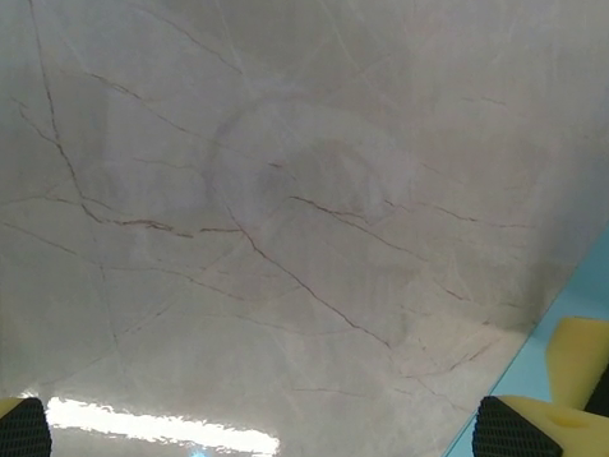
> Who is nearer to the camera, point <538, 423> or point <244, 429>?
point <538, 423>
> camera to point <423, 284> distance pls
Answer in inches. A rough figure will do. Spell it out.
six inches
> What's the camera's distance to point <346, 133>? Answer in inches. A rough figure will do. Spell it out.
five inches
